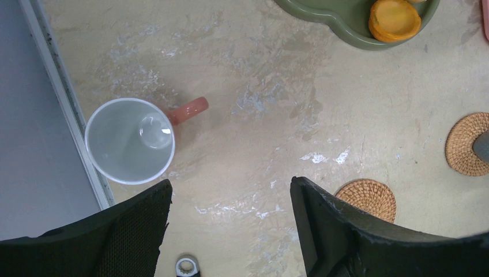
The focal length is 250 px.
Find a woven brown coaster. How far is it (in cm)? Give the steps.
Position in the image: (469, 128)
Endpoints: (467, 116), (467, 175)
Apparent size = 175 − 116 = 59 px
Physical size ≈ 9.1 cm
Depth = focal length × physical size ÷ apparent size = 250 × 9.1 ÷ 59 = 38.6 cm
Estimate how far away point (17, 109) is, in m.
0.285
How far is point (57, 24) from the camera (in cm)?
29.6
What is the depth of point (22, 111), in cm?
29.0
